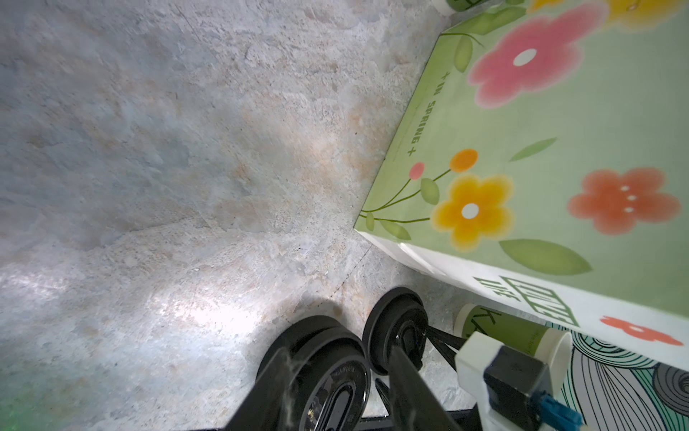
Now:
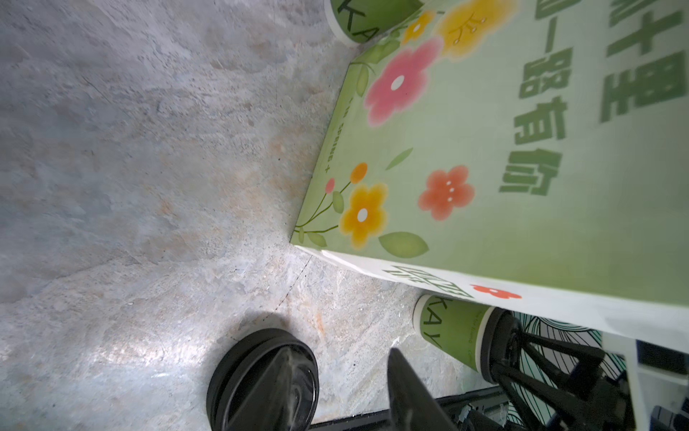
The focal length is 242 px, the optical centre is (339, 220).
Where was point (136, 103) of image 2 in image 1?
[225, 46]
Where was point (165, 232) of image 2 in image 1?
[237, 197]
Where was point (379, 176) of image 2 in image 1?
[497, 167]
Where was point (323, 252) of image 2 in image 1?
[401, 245]
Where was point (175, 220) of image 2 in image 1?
[248, 185]
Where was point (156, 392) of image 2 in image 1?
[211, 365]
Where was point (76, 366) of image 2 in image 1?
[139, 327]
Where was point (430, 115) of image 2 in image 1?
[588, 100]
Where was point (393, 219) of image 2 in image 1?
[523, 223]
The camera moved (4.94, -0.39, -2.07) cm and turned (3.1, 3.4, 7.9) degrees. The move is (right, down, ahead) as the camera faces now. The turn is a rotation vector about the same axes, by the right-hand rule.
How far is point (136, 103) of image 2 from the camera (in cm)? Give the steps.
In image 1: (225, 46)
Lens distortion: small, but non-square pixels can throw off triangulation
Estimated depth ≈ 16.3 cm
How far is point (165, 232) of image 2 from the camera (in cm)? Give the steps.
In image 1: (237, 197)
Lens distortion: small
Without the rotation = (237, 197) rotated by (-3.1, -3.4, -7.9) degrees = (219, 225)
Parallax in x = 219 - 165 = 54 px
Pixels from centre = 219 - 339 = -120 px
Depth = (focal length · move right - pixels from centre · move ahead) / parallax = (242 · 4.94 - (-120) · (-2.07)) / 54 = (1195.48 - 248.4) / 54 = 947.08 / 54 = 17.5 cm
